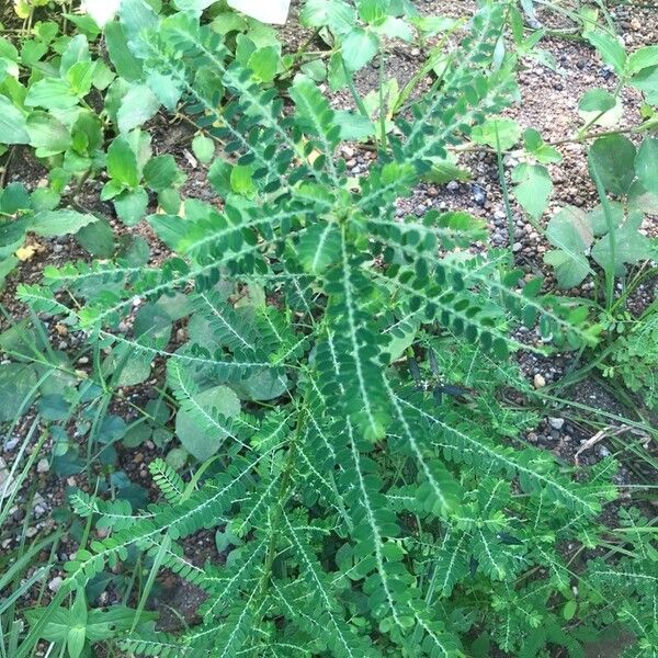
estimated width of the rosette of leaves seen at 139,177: 0.048 m
